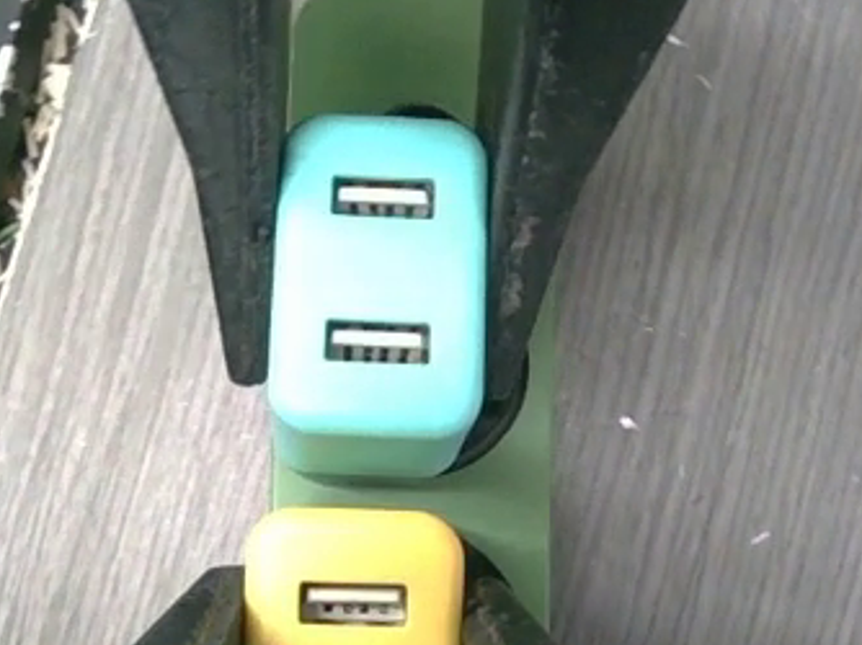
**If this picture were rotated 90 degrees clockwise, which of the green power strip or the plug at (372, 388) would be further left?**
The plug

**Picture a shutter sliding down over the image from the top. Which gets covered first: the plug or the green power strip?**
The green power strip

